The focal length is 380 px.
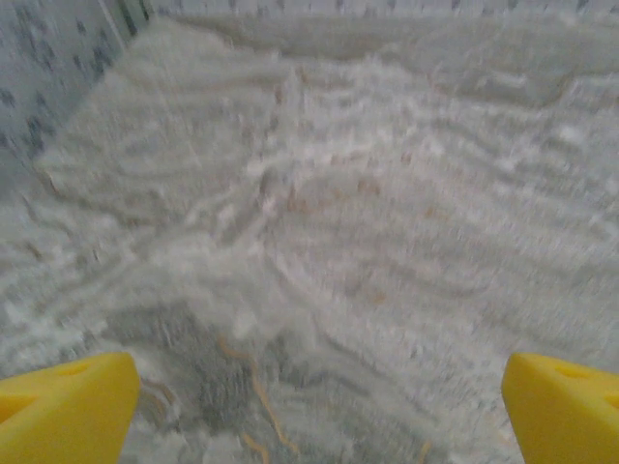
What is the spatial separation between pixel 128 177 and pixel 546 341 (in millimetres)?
259

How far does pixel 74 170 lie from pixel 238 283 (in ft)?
0.515

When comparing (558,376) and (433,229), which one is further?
(433,229)

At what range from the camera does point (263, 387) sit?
0.167 meters

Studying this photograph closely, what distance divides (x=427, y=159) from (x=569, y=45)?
0.613ft

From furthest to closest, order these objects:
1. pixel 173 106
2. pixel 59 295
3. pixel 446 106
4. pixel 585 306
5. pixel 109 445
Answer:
pixel 173 106 → pixel 446 106 → pixel 59 295 → pixel 585 306 → pixel 109 445

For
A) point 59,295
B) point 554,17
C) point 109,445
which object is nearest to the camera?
point 109,445

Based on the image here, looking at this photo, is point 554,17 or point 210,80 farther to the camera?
point 554,17

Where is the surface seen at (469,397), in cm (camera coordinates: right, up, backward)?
(6.5, -7.0, -15.9)

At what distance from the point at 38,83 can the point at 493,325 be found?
39.7cm

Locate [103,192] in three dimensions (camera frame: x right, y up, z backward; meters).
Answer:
(-0.138, 0.026, -0.246)

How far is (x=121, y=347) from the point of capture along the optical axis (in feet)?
0.597

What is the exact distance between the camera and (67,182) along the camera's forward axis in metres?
0.254

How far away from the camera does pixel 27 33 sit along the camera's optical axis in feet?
1.030

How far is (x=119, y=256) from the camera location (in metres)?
0.214

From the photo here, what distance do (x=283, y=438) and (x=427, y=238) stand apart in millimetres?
122

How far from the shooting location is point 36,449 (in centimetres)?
5.8

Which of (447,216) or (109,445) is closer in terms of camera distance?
(109,445)

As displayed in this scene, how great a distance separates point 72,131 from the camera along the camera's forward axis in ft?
0.941

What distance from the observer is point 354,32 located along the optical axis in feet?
1.137

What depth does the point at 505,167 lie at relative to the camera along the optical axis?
0.768 ft

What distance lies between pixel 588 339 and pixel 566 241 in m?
0.055

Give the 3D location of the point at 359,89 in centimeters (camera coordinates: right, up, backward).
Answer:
(3.5, 11.1, -29.3)
